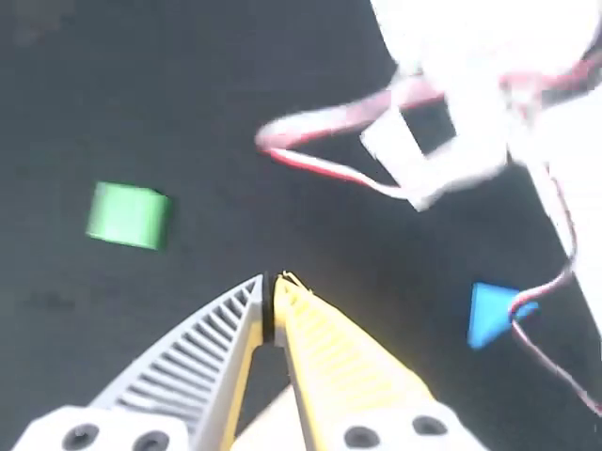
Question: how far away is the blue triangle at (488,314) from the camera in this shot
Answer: approximately 24.7 cm

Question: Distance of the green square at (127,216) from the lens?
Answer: approximately 26.8 cm

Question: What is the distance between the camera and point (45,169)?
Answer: approximately 28.3 cm

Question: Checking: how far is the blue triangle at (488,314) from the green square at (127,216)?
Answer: approximately 22.4 cm

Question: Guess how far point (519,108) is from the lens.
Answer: approximately 26.4 cm

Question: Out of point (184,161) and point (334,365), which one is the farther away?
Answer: point (184,161)

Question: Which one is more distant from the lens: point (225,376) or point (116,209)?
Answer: point (116,209)

